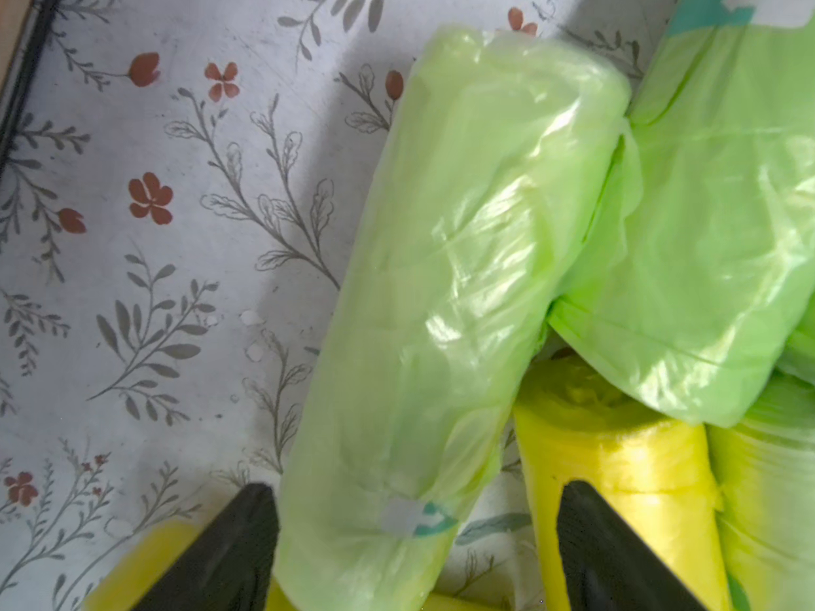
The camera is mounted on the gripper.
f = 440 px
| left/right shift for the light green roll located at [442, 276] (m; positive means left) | -0.003 |
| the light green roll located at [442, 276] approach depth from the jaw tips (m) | 0.020 |
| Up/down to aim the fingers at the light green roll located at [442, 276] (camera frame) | up |
